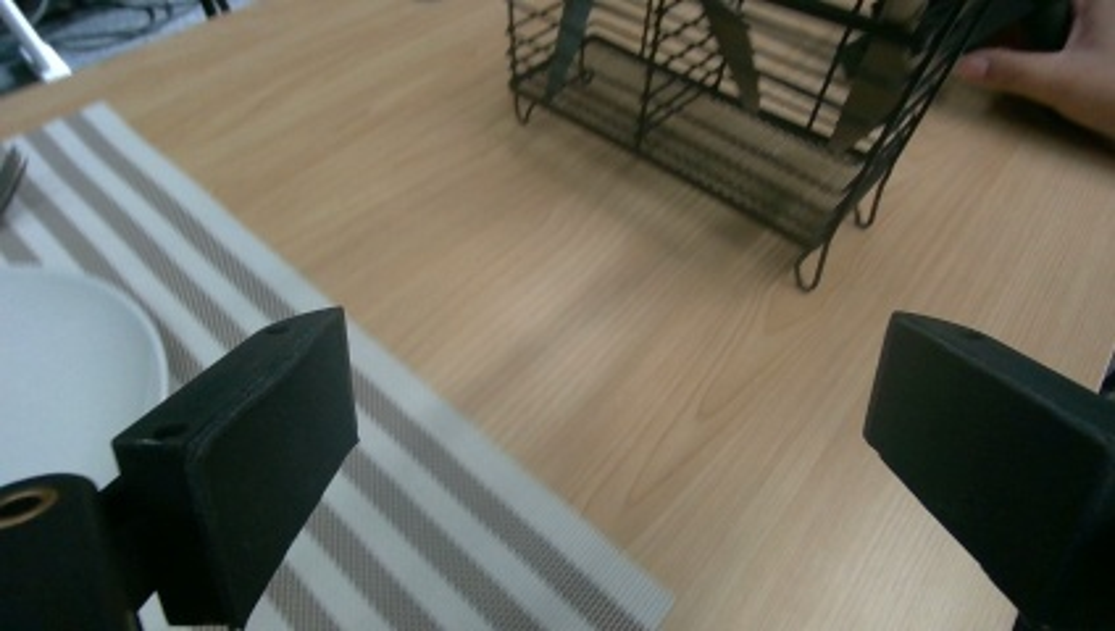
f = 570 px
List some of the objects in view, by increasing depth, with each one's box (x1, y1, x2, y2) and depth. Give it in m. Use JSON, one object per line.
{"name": "striped placemat", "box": [0, 105, 671, 631], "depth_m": 0.215}
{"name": "white plate", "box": [0, 268, 168, 486], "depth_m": 0.248}

